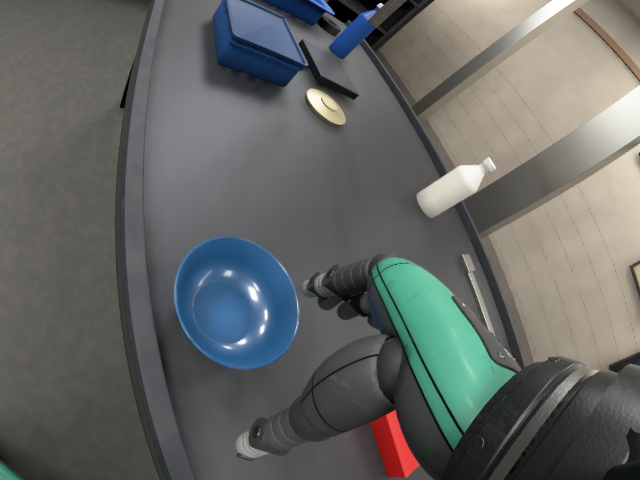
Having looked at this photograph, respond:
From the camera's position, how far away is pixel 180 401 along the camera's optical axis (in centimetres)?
22.6

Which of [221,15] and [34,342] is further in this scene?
[34,342]

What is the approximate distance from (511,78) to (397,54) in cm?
180.4

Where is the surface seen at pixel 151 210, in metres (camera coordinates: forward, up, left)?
(0.289, 0.031, 0.178)

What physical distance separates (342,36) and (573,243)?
2.939 meters

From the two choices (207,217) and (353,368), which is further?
(207,217)

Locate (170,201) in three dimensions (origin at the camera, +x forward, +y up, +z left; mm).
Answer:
(309, 42, 165)

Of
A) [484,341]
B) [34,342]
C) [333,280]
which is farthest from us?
[34,342]

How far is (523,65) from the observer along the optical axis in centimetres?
258.5

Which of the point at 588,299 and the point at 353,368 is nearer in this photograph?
the point at 353,368

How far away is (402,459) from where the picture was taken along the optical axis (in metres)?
0.305

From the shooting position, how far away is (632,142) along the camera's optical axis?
67.9 cm

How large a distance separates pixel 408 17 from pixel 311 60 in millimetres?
2605

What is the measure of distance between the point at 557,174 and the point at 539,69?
2750mm

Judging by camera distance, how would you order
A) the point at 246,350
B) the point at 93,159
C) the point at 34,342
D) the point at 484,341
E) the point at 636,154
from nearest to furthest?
the point at 484,341, the point at 246,350, the point at 34,342, the point at 93,159, the point at 636,154

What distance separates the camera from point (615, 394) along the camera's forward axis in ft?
0.109

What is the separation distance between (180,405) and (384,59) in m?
4.899

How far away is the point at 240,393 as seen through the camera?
0.871ft

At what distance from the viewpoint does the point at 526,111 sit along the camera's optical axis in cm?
263.9

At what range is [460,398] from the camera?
0.064m

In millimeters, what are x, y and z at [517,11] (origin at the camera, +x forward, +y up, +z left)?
(2495, 2837, -2452)

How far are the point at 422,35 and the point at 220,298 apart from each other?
4683mm

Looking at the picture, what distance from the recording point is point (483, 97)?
3.007m
